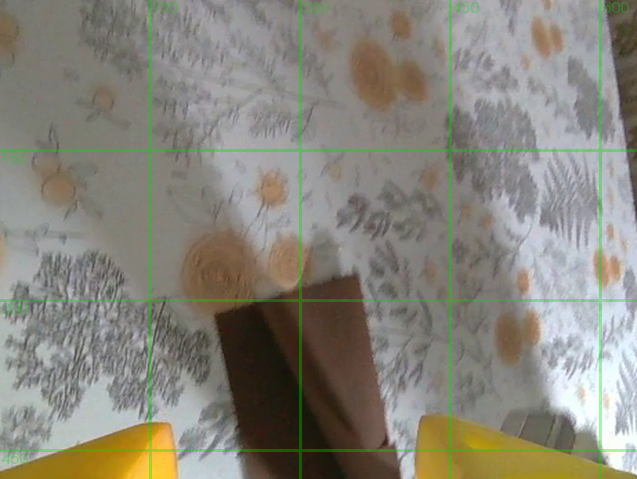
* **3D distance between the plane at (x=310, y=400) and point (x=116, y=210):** 131 millimeters
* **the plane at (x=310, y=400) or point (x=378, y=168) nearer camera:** the plane at (x=310, y=400)
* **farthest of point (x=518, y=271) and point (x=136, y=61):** point (x=518, y=271)
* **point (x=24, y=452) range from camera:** 174 millimeters
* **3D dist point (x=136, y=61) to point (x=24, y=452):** 158 millimeters
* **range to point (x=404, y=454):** 312 millimeters
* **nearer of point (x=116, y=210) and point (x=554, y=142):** point (x=116, y=210)
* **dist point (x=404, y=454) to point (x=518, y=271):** 195 millimeters
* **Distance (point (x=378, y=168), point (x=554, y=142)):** 276 millimeters
